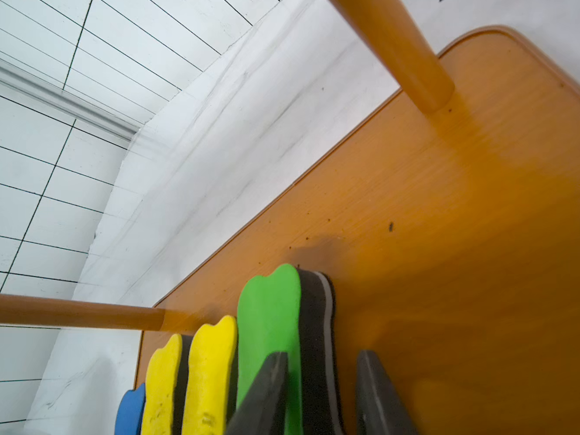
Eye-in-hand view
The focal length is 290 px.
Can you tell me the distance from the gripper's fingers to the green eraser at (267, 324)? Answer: about 25 millimeters
